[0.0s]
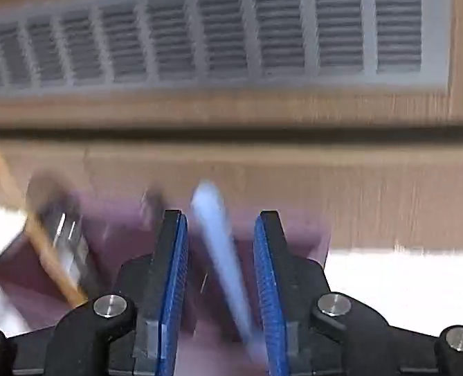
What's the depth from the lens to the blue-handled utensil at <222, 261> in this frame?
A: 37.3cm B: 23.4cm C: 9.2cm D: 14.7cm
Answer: B
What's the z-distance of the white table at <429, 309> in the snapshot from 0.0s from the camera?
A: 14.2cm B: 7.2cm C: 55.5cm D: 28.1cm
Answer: D
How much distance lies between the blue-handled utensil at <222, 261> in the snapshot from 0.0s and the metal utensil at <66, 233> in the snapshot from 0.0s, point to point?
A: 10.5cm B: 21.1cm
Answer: A
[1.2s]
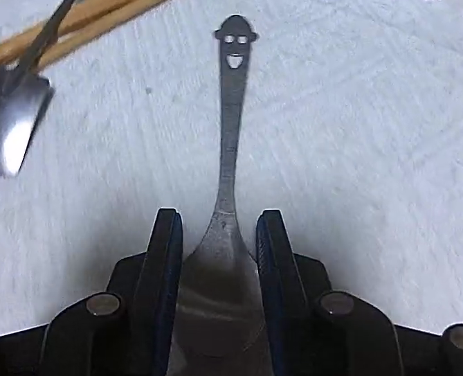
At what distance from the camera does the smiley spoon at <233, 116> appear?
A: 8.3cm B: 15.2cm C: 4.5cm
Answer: B
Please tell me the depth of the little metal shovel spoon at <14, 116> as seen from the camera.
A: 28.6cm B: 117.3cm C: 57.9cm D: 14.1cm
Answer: D
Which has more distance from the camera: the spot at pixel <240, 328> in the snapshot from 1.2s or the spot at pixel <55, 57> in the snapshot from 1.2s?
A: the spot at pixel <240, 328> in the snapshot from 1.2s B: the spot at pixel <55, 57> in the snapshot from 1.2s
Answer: B
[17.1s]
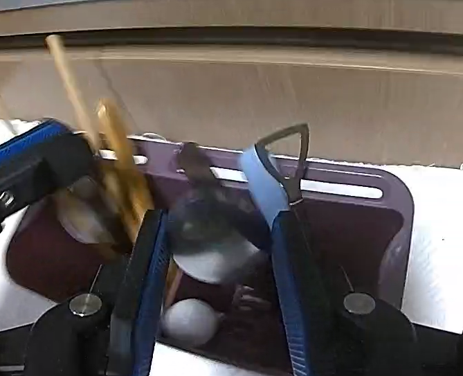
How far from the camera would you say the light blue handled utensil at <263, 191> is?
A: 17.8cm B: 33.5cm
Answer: A
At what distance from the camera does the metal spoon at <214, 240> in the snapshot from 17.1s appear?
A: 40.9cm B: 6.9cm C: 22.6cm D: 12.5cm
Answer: D
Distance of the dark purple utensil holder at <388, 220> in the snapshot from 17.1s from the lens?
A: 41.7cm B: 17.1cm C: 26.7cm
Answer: B
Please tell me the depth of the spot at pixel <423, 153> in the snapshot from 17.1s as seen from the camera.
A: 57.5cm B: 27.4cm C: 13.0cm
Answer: B
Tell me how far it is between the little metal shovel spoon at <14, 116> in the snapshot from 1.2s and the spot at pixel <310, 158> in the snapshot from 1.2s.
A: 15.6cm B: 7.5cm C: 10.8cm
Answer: C
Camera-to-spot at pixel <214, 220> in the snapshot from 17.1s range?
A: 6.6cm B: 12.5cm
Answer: B
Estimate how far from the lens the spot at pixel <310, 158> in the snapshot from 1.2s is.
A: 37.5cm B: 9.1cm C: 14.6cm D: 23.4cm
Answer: C
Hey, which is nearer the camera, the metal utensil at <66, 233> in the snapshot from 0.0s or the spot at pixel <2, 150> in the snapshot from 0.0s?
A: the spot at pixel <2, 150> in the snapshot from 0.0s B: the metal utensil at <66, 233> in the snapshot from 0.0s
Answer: B
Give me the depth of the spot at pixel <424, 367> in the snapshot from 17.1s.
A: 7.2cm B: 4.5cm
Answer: A
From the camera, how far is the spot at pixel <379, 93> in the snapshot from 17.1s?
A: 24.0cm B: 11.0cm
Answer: A
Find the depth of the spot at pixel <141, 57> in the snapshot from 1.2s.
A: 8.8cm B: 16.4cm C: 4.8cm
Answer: B
